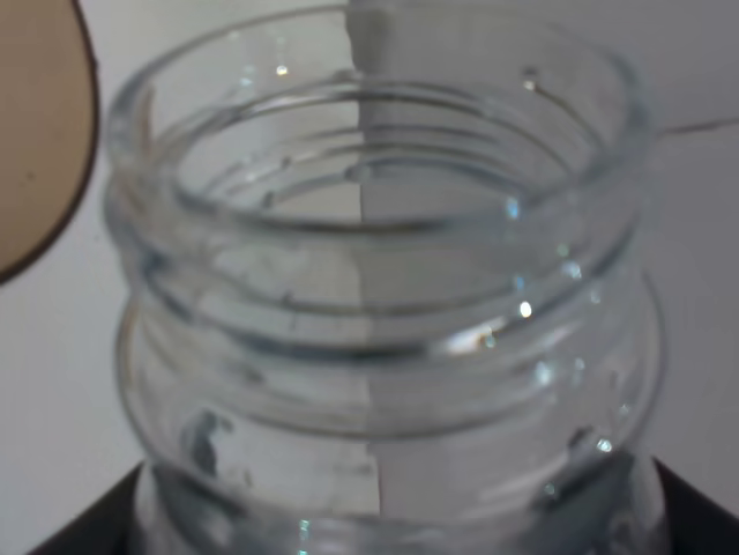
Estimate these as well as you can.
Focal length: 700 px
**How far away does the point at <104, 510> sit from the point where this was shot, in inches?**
The depth is 3.6 in.

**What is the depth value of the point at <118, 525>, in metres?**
The camera is 0.093 m from the point at <118, 525>.

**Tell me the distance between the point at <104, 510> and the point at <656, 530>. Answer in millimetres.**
Around 74 mm.

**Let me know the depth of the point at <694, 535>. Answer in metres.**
Approximately 0.087 m.

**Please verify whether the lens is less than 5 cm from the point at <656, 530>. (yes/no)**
No

